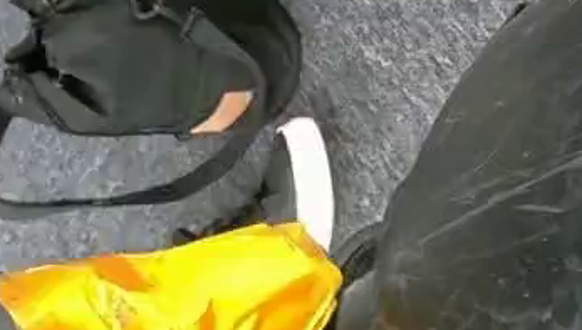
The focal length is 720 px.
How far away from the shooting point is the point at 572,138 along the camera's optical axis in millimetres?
94

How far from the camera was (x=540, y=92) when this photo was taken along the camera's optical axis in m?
0.114

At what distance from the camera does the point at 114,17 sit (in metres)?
1.182

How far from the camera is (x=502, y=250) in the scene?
9.2cm

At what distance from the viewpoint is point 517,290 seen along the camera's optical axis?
0.282 feet

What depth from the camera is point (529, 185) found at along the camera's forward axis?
0.096 m

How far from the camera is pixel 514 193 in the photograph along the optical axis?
0.098 metres

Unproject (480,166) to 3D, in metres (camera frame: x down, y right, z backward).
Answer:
(0.000, 0.030, -0.113)

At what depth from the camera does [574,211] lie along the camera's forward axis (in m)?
0.085

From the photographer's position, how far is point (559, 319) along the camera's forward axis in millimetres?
78
